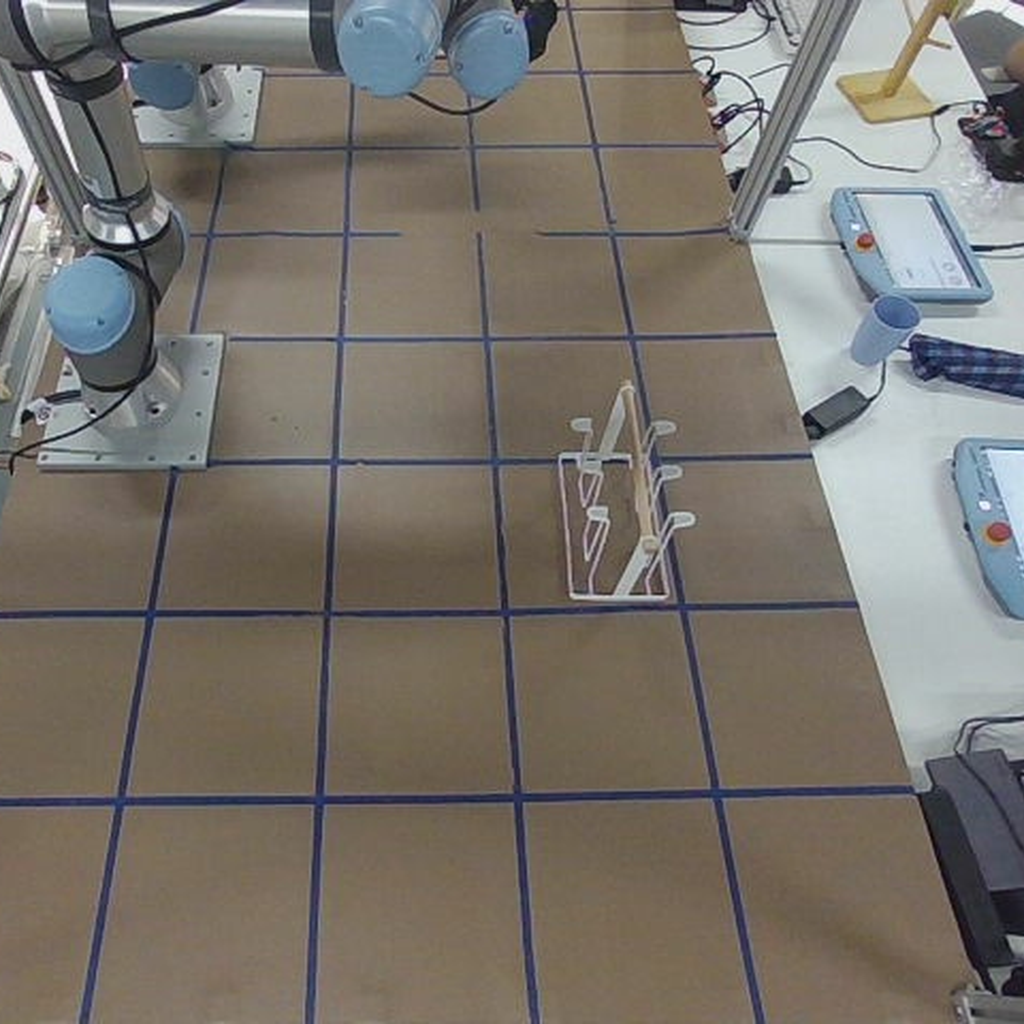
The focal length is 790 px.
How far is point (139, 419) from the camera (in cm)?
117.2
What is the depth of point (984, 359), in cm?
131.5
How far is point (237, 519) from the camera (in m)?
1.137
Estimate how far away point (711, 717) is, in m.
0.987
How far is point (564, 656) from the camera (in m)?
1.032
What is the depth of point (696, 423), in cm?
121.2
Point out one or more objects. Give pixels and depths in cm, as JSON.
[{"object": "black power adapter", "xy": [818, 419], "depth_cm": 127.9}, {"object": "wooden stand", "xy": [886, 94], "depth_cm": 171.9}, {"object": "aluminium frame post", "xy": [809, 75], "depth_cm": 114.1}, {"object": "blue cup on desk", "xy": [886, 321], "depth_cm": 129.5}, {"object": "white wire cup rack", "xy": [617, 540], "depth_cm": 111.5}, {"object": "blue plaid cloth", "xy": [933, 357], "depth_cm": 133.2}]
